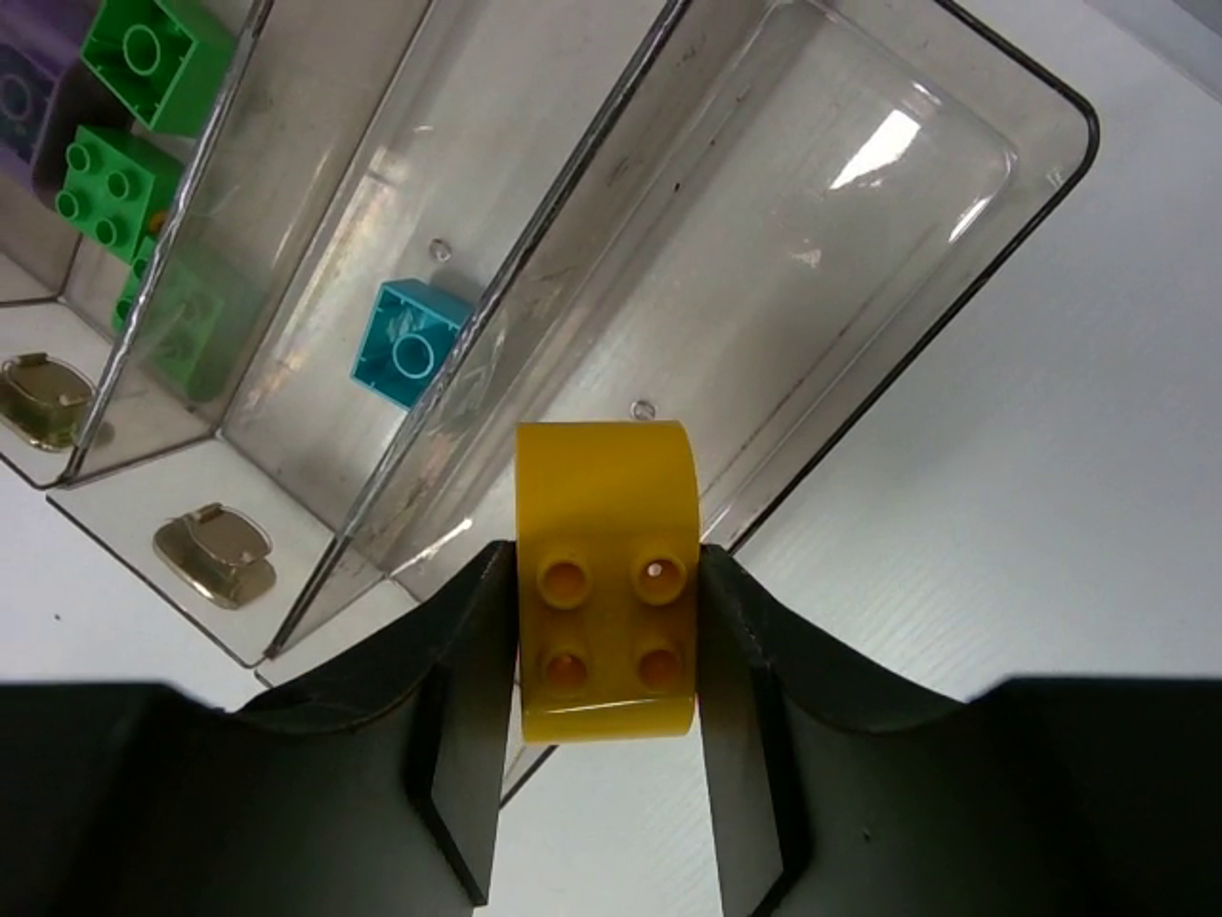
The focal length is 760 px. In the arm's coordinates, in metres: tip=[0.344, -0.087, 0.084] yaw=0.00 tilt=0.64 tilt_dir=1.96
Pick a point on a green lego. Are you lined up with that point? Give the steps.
Green lego: at (121, 182)
Where the gripper would land if lowered straight down: (604, 560)
Offset right in the picture ≈ -0.173 m
Offset up in the picture ≈ 0.081 m
Picture right, in the arm's axes = (cos(yaw), sin(yaw)) = (cos(0.00), sin(0.00)) = (1.000, 0.000)
Picture up, in the arm's axes = (-sin(yaw), cos(yaw)) = (0.000, 1.000)
Move = offset right · picture right + offset up · picture up = -0.173 · (1.000, 0.000) + 0.081 · (0.000, 1.000) = (-0.173, 0.081) m
New position = tip + move = (0.344, -0.087) + (-0.173, 0.081) = (0.171, -0.006) m
Distance to move = √((-0.173)² + 0.081²) = 0.191 m
Lined up (within 0.02 m)? 0.191 ≥ 0.02, so no
